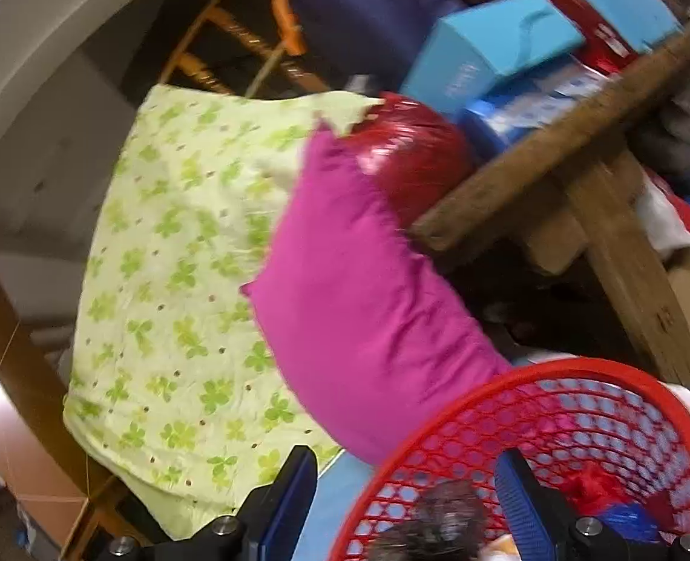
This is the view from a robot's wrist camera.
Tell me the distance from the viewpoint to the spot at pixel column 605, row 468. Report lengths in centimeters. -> 18.7 centimeters.
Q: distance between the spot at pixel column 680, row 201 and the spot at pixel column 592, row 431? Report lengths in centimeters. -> 61.1 centimeters.
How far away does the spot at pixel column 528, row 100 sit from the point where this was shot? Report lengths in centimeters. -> 42.5 centimeters.
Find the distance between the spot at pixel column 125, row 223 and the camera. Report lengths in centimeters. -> 117.1 centimeters.
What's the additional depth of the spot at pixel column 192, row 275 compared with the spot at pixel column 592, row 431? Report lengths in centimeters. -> 94.4 centimeters.
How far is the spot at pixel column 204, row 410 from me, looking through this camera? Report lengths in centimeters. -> 106.4 centimeters.
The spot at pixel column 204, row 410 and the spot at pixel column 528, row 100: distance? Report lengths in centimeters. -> 113.9 centimeters.
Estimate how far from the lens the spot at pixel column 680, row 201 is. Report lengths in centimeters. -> 48.2 centimeters.
